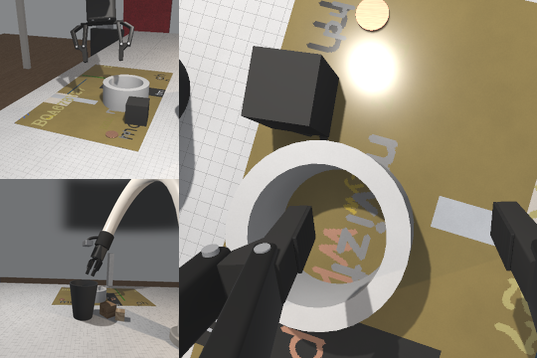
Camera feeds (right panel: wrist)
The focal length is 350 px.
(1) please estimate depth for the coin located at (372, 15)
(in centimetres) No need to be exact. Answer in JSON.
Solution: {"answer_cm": 23}
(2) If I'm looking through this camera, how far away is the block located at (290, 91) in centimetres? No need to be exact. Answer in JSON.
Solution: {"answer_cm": 20}
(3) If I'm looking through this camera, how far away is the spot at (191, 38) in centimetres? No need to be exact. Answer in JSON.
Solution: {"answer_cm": 26}
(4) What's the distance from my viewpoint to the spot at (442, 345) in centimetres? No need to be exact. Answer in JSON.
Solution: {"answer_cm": 22}
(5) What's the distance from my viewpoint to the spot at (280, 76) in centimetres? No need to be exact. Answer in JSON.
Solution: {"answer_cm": 20}
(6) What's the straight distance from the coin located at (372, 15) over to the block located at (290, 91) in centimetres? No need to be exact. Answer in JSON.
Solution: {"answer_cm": 8}
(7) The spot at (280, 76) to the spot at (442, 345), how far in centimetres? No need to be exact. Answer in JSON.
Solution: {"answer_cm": 19}
